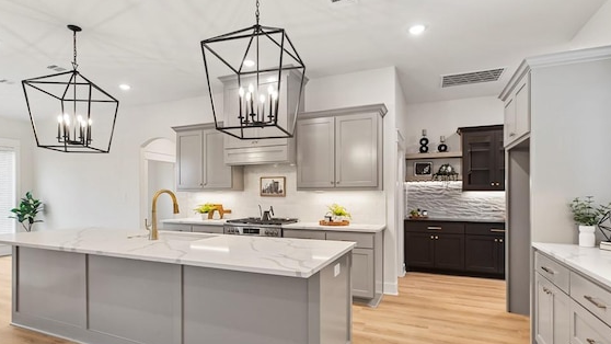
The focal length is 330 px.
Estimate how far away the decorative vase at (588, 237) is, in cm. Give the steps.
Opposite edges: (587, 225), (587, 247)
True span ≈ 15.9 cm
Span in the image = 247 - 225 = 22 px
Depth = focal length · true span / span in the image = 330 · 15.9 / 22 = 238.5 cm
